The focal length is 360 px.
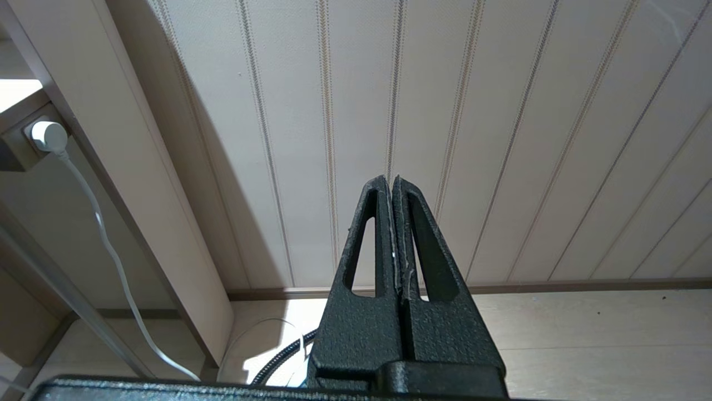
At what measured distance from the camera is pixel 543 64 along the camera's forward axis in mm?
433

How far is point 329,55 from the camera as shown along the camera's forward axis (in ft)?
1.471

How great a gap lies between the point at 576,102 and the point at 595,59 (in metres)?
0.055

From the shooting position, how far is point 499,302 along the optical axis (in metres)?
0.716

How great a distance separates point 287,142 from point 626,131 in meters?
0.479

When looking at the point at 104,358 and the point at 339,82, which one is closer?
the point at 339,82

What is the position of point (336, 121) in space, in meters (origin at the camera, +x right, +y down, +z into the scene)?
(-0.033, -0.114, 0.511)

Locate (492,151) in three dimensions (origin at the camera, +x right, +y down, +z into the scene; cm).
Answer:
(19.4, -7.2, 52.1)

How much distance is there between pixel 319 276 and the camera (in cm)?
76.5

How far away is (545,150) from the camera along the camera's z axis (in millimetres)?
510

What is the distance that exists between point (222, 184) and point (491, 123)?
438 millimetres

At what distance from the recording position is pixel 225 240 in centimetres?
70.5

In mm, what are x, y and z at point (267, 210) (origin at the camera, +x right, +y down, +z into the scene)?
(-166, 17, 643)

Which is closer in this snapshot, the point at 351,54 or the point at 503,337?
the point at 351,54

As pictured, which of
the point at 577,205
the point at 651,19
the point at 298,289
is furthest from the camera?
the point at 298,289

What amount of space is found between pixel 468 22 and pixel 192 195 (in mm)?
512

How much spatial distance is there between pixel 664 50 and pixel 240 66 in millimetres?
517

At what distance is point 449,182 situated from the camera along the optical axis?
0.566 metres

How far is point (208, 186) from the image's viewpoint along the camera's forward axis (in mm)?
611

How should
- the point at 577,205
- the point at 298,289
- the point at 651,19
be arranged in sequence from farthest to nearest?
the point at 298,289
the point at 577,205
the point at 651,19

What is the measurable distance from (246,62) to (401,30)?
0.202 meters

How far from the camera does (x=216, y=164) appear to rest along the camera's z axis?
578 mm
